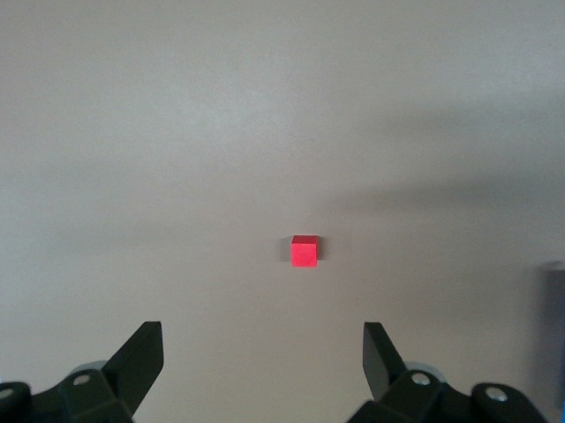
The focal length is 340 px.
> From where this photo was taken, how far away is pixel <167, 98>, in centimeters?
45.3 centimeters
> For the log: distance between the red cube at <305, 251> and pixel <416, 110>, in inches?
8.9 inches
